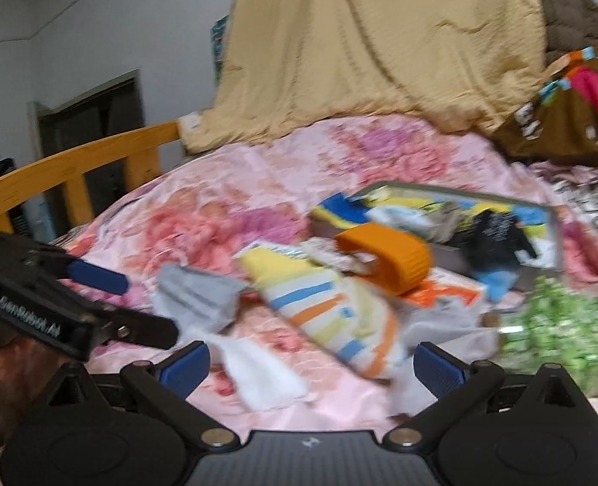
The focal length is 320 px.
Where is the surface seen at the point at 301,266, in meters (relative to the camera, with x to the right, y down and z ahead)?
(0.002, 0.023, 0.308)

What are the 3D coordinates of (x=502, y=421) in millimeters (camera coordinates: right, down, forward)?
(43, 37, 49)

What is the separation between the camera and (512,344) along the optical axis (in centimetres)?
20.3

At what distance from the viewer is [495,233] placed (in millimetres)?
305

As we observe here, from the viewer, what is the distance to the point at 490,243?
30.4 cm

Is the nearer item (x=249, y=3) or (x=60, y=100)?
(x=249, y=3)

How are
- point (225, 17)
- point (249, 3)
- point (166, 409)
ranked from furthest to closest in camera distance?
1. point (225, 17)
2. point (249, 3)
3. point (166, 409)

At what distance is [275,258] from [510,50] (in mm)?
895

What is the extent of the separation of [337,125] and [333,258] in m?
0.639

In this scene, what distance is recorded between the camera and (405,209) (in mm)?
378

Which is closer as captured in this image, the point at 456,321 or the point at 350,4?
the point at 456,321

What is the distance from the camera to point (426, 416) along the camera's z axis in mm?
59

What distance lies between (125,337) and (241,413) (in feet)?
0.312

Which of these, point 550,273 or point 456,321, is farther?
point 550,273

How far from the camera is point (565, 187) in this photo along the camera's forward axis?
0.481 metres

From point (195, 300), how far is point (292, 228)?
0.249 metres

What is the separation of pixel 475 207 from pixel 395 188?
16.8 cm

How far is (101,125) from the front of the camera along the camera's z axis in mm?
1610

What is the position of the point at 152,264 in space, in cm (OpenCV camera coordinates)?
(-17.3, 2.3, 35.0)

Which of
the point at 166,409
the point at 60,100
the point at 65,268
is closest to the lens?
the point at 166,409

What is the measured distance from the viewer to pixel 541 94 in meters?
0.572

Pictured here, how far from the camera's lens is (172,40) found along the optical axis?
1.278 m

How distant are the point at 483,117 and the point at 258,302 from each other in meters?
0.747
